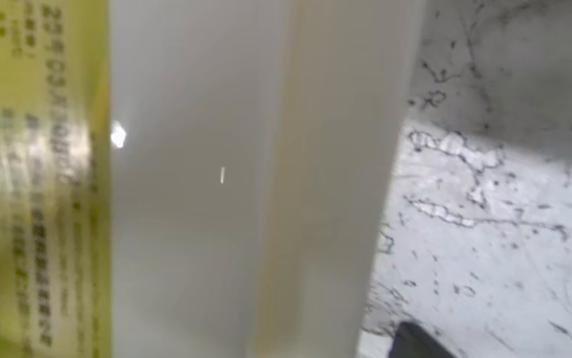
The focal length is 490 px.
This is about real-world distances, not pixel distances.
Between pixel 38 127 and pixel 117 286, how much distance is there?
0.082 ft

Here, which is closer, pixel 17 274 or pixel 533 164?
pixel 17 274

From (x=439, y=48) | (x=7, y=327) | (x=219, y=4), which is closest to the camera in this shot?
(x=219, y=4)

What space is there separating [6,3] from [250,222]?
4.2 cm

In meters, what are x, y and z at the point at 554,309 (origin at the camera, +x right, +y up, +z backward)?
(0.069, -0.030, -0.161)

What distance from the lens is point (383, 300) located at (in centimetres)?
17.6

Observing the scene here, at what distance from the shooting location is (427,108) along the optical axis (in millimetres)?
145

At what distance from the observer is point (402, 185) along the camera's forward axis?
157 mm

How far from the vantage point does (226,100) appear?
0.060m

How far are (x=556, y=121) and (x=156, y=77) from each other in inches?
4.44

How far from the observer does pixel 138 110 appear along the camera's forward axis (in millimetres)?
61

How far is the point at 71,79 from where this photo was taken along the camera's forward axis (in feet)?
0.198

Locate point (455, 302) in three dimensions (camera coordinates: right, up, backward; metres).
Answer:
(0.047, -0.031, -0.168)

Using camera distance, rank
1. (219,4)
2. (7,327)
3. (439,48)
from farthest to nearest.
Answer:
(439,48) > (7,327) > (219,4)

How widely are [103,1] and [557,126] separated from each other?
4.74 inches

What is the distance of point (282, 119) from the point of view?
0.215 ft

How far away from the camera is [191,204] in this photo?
66 millimetres

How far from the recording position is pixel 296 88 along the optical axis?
0.211ft

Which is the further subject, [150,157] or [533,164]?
[533,164]

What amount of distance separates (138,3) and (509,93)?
0.109 metres

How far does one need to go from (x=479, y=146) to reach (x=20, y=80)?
120mm

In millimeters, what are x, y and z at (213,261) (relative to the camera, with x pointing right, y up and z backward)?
(-10, -10, -70)

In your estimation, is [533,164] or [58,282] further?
[533,164]
